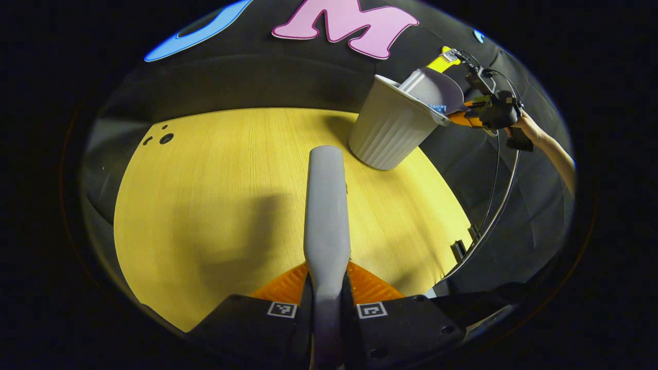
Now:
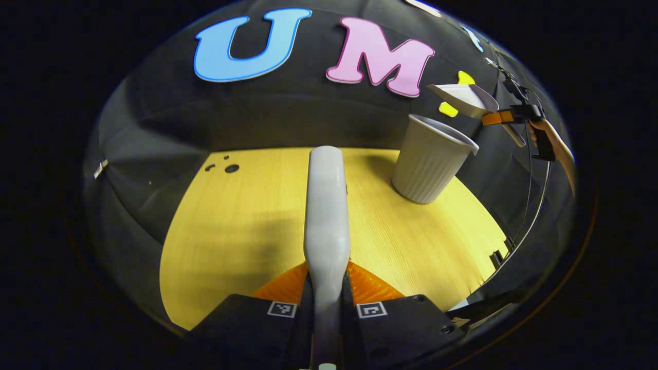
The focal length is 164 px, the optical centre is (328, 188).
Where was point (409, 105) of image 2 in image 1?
[374, 66]
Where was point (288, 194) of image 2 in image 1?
[214, 165]
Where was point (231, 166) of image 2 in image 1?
[167, 136]
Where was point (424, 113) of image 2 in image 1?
[392, 77]
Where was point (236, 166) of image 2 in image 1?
[171, 136]
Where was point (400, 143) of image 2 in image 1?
[359, 105]
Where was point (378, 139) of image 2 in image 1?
[332, 100]
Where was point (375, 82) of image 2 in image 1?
[333, 39]
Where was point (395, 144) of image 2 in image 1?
[353, 106]
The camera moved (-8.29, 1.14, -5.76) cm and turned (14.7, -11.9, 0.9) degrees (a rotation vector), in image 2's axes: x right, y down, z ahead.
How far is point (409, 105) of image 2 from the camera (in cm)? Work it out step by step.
Match in image 1: (374, 66)
Lens distortion: too large to triangulate
Depth ~ 52.2 cm
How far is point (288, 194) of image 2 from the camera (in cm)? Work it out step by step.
Match in image 1: (214, 165)
Lens distortion: too large to triangulate
Depth ~ 40.9 cm
